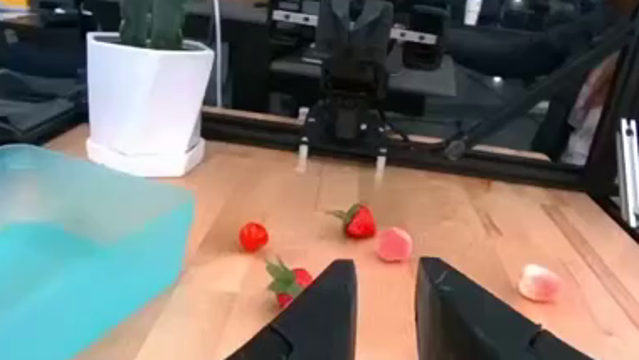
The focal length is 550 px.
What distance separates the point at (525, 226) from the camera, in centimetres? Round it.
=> 63 cm
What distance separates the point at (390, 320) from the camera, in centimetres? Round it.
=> 41 cm
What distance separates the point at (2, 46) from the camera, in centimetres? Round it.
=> 334 cm
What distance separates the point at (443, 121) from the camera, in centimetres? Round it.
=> 103 cm
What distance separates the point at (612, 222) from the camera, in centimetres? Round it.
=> 67 cm
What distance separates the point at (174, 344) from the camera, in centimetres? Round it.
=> 36 cm
